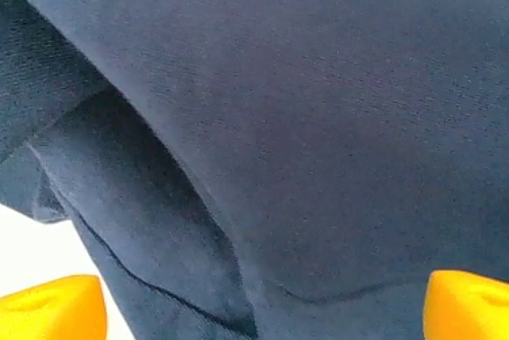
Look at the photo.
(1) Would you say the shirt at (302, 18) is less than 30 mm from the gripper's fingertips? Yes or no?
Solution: No.
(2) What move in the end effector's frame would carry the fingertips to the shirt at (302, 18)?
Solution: Right by 8 mm, up by 39 mm, forward by 40 mm.
